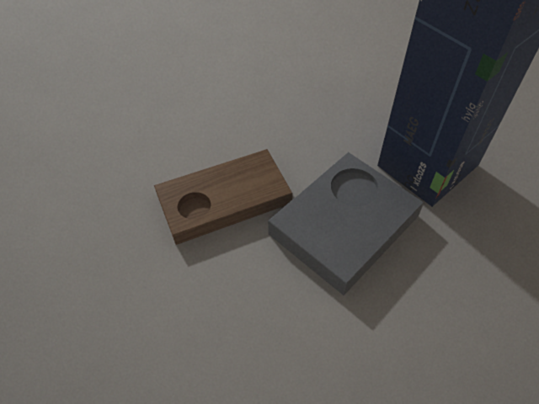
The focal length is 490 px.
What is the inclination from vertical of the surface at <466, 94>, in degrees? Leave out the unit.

0

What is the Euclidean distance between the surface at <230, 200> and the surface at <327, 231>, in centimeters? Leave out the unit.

7

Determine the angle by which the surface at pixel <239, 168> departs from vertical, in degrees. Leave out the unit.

90

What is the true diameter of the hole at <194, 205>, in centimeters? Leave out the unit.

2

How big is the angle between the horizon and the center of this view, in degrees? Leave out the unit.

54

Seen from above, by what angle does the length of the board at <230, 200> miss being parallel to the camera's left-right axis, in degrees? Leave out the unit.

23

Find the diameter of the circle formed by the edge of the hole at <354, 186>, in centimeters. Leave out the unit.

3

